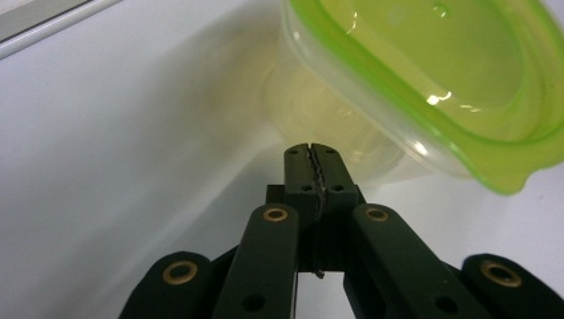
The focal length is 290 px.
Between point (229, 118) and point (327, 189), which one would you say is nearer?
point (327, 189)

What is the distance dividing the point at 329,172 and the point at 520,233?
127 millimetres

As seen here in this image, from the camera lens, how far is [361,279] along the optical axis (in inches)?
2.75

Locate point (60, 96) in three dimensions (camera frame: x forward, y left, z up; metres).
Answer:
(0.104, 0.080, 0.023)

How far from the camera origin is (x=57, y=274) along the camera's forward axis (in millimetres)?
85

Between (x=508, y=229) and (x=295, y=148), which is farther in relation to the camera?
(x=508, y=229)

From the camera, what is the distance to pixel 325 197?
77 mm

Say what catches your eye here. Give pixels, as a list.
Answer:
- green lid (426, 73)

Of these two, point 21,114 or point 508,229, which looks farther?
point 508,229

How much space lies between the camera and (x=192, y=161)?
4.31 inches

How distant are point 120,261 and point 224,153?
0.051 meters

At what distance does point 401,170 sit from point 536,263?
3.22 inches

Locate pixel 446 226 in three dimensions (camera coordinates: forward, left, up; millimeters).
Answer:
(133, -76, -31)

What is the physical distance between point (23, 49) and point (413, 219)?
170 mm

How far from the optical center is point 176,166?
10.7cm

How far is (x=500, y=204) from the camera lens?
148 millimetres

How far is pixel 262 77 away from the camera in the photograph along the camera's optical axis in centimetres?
13.4

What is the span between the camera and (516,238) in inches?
5.62
